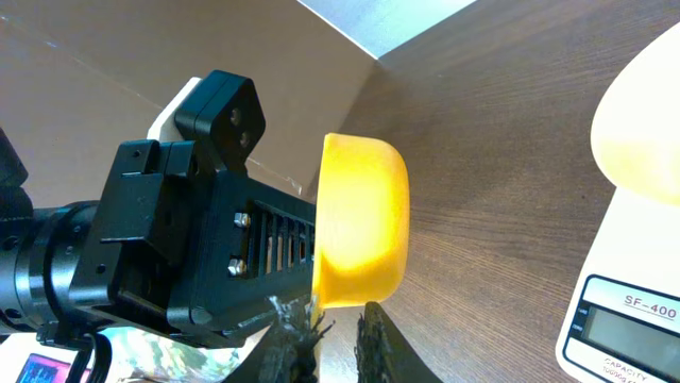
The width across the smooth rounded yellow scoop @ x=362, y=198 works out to 3.2 cm.
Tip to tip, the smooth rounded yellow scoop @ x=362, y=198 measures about 5.9 cm.
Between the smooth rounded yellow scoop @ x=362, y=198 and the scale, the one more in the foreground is the smooth rounded yellow scoop.
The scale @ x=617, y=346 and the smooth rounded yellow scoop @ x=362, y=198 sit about 18.5 cm from each other.
